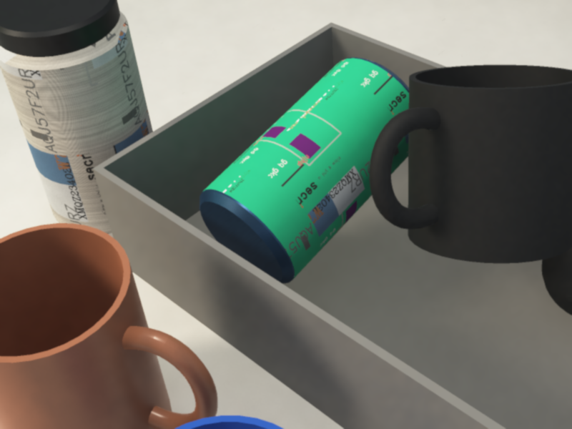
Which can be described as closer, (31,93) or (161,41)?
(31,93)

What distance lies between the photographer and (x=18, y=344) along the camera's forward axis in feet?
1.331

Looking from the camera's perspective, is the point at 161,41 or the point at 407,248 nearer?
the point at 407,248

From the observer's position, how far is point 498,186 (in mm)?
369

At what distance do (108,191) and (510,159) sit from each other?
0.718 feet

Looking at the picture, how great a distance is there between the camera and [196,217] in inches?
20.69

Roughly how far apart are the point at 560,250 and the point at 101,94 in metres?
0.256

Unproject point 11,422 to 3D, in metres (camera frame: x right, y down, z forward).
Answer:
(-0.117, 0.089, 0.350)

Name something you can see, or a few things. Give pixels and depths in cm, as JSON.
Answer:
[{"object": "mug", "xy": [97, 364], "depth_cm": 33.7}]

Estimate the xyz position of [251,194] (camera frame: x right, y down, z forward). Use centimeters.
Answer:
(-1.7, -1.0, 40.5)

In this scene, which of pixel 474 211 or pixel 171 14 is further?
pixel 171 14

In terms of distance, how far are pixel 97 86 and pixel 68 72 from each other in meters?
0.019

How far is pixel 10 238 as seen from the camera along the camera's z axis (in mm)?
373

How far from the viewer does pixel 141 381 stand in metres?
0.368

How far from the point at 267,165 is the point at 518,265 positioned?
16.4 cm

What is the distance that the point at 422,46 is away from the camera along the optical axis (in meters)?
0.665

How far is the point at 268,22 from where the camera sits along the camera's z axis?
71.4 cm

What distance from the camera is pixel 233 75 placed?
65.4cm
